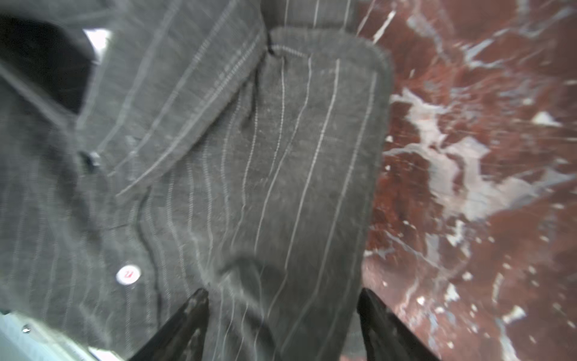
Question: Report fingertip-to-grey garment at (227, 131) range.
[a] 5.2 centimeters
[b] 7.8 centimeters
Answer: [b] 7.8 centimeters

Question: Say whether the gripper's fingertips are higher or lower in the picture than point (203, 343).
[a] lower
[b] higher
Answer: [b] higher

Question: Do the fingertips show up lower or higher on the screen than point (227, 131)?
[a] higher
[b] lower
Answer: [b] lower

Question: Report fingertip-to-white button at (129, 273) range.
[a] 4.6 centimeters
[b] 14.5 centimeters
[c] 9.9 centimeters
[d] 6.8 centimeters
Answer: [c] 9.9 centimeters

